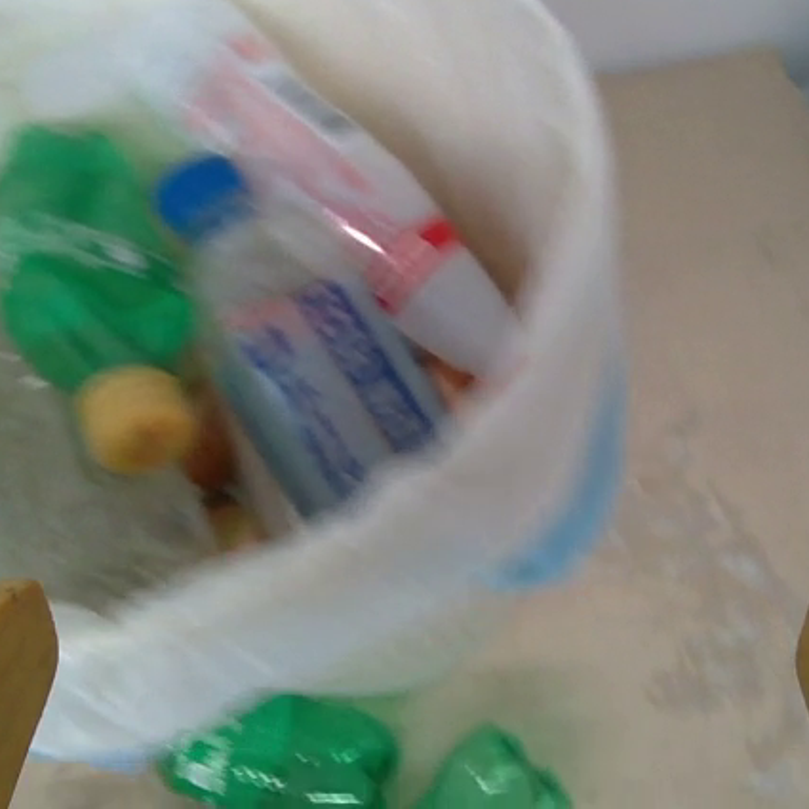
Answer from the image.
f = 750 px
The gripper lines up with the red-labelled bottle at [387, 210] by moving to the left.
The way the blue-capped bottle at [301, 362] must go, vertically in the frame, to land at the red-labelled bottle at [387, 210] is up.
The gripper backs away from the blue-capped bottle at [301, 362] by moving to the right.
